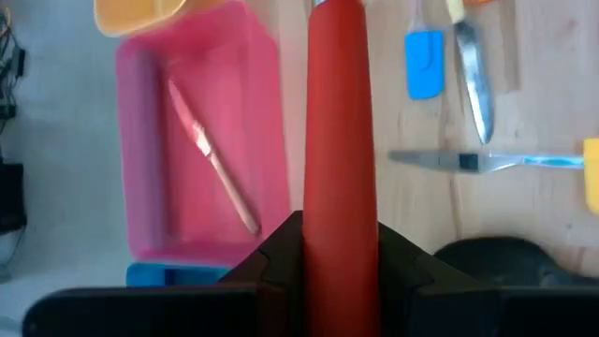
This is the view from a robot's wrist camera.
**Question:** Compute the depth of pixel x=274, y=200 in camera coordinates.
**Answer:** Roughly 29.6 cm.

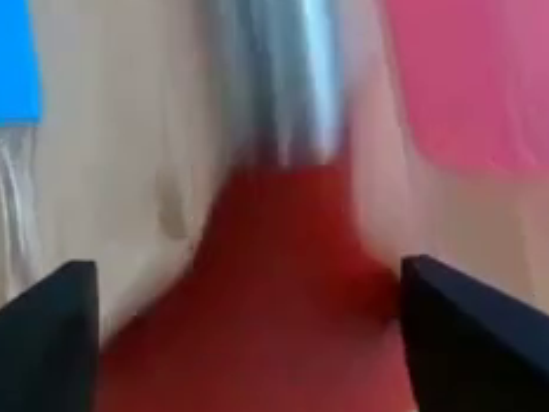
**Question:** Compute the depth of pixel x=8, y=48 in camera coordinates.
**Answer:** Roughly 23.9 cm.

